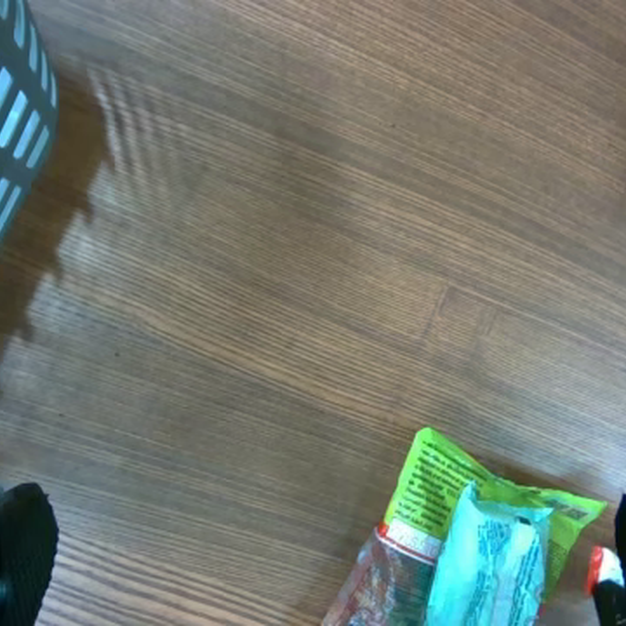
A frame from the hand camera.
Looking down the gripper's axis, the fingertips are behind the green packet at (439, 468) by 19.1 centimetres.
Measured left/right from the fingertips, the green packet at (439, 468) sits 5.9 centimetres right.
